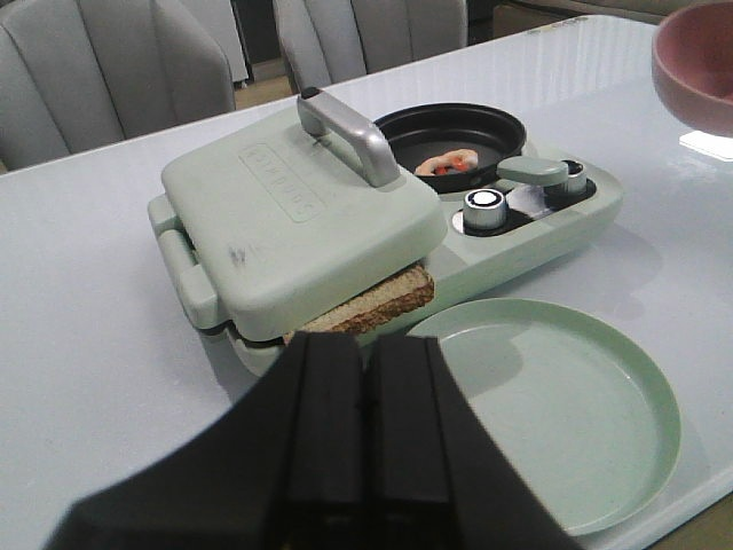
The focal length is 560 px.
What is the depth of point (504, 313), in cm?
43.2
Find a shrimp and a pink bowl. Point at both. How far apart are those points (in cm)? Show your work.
Shrimp: at (462, 159), depth ≈ 53.6 cm
Pink bowl: at (693, 40), depth ≈ 47.4 cm
Difference across the image ≈ 20.3 cm
Depth difference = 53.6 - 47.4 = 6.2 cm
Total distance = √(difference across the image² + depth difference²) = √(20.3² + 6.2²) = 21.2 cm
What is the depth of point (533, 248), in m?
0.438
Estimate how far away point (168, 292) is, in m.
0.527
